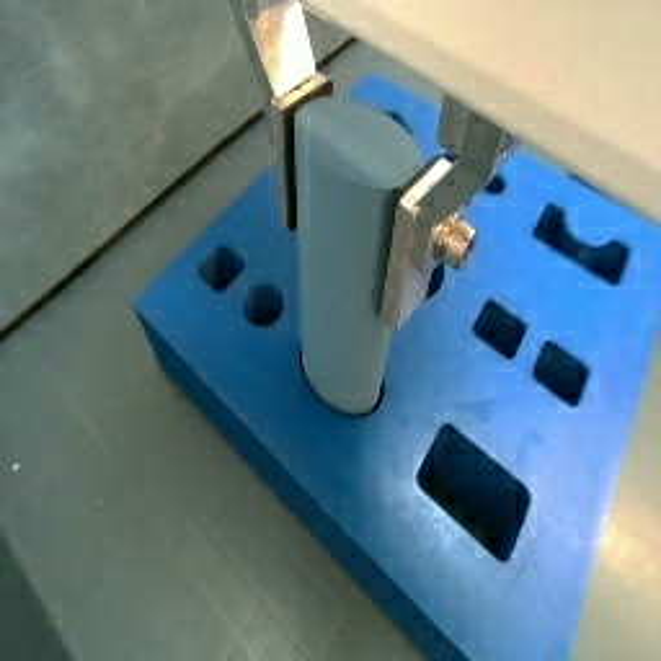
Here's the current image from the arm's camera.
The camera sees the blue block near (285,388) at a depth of 19.3 cm.
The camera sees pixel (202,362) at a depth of 19.9 cm.
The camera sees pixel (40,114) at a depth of 27.4 cm.
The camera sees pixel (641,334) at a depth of 20.7 cm.
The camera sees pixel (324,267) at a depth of 13.8 cm.
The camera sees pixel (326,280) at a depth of 14.0 cm.
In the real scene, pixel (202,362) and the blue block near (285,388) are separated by 4.3 cm, point to point.
